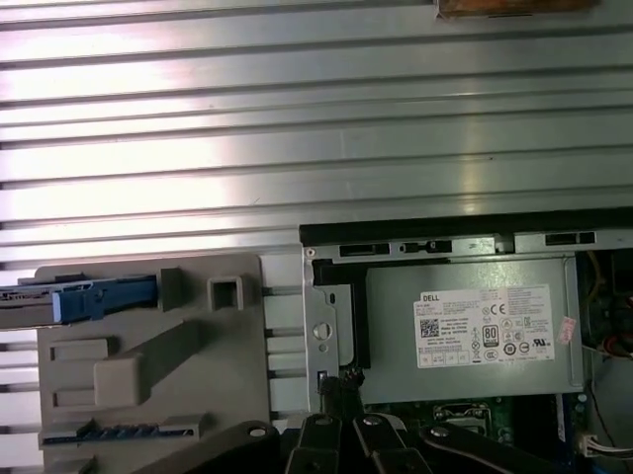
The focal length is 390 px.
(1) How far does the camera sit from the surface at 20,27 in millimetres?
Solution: about 385 mm
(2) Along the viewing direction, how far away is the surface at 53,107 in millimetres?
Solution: about 383 mm
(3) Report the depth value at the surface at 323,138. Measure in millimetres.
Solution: about 379 mm
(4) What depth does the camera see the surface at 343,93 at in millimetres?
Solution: about 379 mm
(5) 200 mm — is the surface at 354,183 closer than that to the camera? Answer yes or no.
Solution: no
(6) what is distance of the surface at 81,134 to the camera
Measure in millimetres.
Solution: about 382 mm
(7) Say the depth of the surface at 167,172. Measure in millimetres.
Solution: about 380 mm
